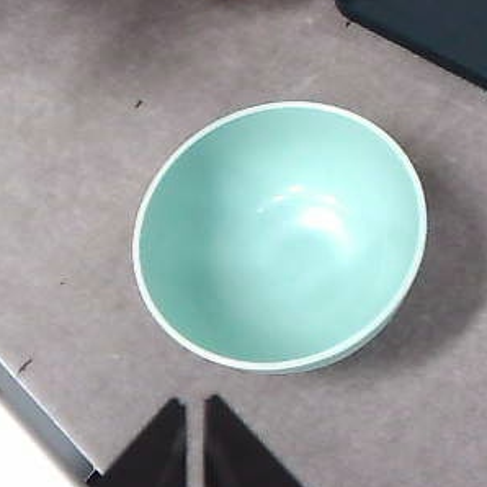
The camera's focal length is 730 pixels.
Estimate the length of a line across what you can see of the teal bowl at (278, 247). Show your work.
Real span ≈ 11.6 cm
Edge pixels: (134, 236), (425, 236)
Span in pixels = 425 - 134 = 291 px
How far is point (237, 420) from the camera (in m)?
0.11
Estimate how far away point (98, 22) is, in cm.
45.3
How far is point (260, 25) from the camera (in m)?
0.41
